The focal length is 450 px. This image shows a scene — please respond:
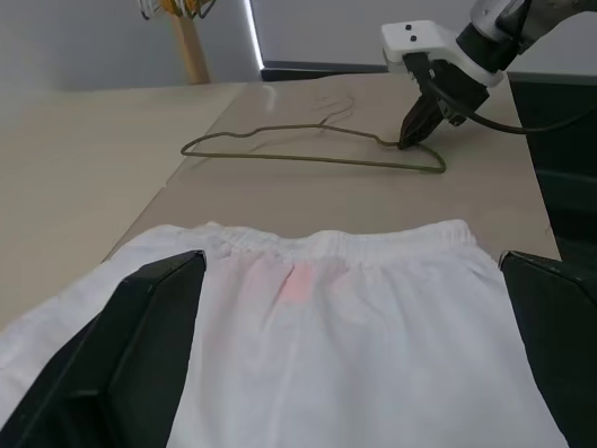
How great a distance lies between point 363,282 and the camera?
31.5 centimetres

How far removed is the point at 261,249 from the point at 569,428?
290 mm

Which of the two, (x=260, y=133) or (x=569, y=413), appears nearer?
(x=569, y=413)

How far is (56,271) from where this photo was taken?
39.6cm

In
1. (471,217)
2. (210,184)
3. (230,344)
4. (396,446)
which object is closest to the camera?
(396,446)

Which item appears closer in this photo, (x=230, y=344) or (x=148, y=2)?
(x=230, y=344)

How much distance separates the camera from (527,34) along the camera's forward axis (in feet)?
1.226

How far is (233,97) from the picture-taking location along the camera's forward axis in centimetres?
68.3

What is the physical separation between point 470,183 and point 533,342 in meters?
0.349

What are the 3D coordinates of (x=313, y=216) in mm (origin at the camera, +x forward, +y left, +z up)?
(409, -13, 7)

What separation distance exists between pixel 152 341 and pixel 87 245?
0.391m

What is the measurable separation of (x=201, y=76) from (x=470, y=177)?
1.704ft

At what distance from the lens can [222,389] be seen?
0.263m

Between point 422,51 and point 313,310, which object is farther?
point 422,51

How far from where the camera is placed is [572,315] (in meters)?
0.076

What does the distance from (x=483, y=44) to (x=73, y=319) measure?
1.333 feet

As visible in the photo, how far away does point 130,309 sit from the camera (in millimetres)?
72

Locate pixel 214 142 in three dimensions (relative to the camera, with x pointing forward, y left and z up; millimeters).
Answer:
(563, 105, 102)

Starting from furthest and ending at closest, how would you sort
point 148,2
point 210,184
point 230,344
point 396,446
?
point 148,2 > point 210,184 > point 230,344 > point 396,446

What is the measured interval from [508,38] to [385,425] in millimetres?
334

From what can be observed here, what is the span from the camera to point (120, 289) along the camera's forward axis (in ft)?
0.254

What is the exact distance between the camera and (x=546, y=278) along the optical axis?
0.084m

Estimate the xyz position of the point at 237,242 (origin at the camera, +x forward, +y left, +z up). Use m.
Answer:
(0.364, 0.050, -0.015)
